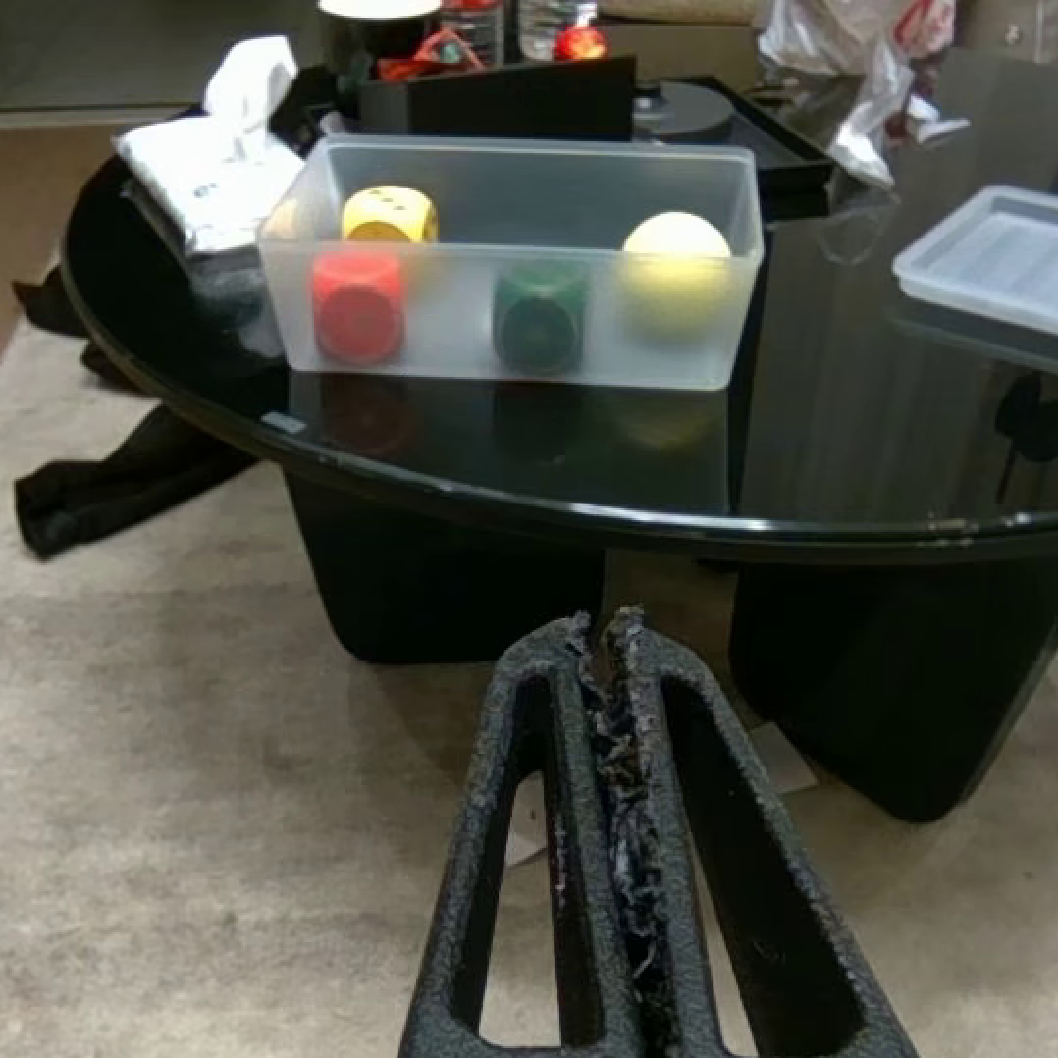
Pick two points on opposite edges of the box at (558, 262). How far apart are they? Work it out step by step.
Real size: about 24.8 cm
Opposite edges: (261, 251), (755, 270)
Size in the image = sqrt((755 - 261)^2 + (270 - 251)^2) = 494 px
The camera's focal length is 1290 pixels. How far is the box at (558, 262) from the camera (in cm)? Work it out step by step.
Distance from the camera = focal length * real size / size in the image = 1290 * 24.8 / 494 = 64.8 cm
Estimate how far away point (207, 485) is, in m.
1.398
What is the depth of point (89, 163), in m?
2.235
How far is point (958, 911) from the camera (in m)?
0.938
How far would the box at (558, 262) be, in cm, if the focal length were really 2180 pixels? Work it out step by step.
Distance from the camera = focal length * real size / size in the image = 2180 * 24.8 / 494 = 109.4 cm
